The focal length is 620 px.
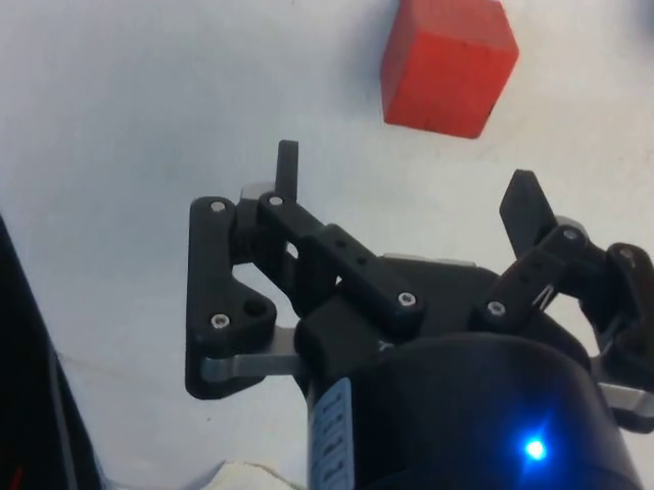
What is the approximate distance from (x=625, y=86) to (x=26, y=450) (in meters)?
0.966

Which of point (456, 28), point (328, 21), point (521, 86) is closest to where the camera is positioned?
point (456, 28)

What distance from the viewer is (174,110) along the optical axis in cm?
35.9

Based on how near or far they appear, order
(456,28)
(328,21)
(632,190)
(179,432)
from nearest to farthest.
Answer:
(456,28)
(328,21)
(632,190)
(179,432)

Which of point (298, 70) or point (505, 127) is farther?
point (505, 127)

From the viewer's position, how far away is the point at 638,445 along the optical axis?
2.108 ft

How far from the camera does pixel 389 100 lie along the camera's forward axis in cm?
29.9

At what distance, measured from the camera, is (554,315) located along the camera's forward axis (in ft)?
1.618

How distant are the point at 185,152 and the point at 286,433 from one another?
35.2 centimetres

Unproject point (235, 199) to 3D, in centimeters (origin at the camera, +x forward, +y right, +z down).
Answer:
(40.6, -6.1, -3.7)

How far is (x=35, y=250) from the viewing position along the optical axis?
17.43 inches

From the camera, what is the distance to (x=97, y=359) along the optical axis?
0.540 m

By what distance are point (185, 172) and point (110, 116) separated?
0.176 ft

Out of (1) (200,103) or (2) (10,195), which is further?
(2) (10,195)

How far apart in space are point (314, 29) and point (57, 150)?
6.88 inches

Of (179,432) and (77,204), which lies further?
(179,432)

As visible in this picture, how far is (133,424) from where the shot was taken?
61.9 centimetres

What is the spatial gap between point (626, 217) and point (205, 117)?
28.1cm

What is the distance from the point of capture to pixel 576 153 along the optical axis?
0.379 meters

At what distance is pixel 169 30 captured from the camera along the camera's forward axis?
12.75 inches

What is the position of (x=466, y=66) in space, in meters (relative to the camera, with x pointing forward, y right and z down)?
(0.279, 0.061, -0.085)

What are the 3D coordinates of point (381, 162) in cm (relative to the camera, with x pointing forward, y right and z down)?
(38.4, 3.3, -5.8)

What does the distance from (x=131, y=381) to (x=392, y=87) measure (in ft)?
1.279
